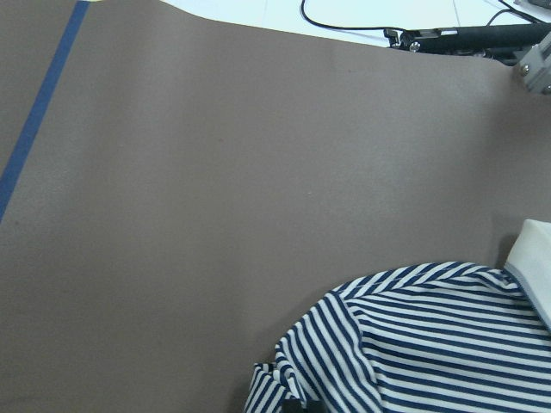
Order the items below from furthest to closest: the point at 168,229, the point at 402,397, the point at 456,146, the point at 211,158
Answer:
1. the point at 456,146
2. the point at 211,158
3. the point at 168,229
4. the point at 402,397

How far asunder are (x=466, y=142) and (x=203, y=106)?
200 millimetres

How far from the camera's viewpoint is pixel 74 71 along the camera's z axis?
28.3cm

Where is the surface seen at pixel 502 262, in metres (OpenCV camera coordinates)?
(0.152, 0.036, 0.268)

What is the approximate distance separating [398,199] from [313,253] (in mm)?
74

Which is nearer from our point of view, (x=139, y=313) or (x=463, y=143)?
(x=139, y=313)

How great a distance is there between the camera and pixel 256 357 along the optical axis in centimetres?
21.7

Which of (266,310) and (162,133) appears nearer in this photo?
(266,310)

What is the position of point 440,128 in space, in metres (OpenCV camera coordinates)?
(0.127, -0.062, 0.309)

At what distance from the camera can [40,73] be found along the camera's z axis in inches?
10.95

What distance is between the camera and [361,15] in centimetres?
53.4

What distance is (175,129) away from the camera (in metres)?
0.274

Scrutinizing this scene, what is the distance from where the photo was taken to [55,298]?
0.214 meters

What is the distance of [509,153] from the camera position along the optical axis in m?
0.309

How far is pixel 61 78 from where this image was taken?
0.914 ft

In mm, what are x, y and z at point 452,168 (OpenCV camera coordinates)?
(130, -30, 294)

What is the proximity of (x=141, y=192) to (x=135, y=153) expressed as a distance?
0.096 feet

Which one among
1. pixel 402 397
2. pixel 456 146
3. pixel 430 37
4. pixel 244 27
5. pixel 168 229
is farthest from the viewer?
pixel 430 37

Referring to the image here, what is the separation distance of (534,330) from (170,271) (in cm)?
22.3

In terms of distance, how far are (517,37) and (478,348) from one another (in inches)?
14.98

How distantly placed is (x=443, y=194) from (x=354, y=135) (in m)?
0.076

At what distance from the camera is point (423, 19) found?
1.807 ft

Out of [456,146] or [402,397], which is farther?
[456,146]
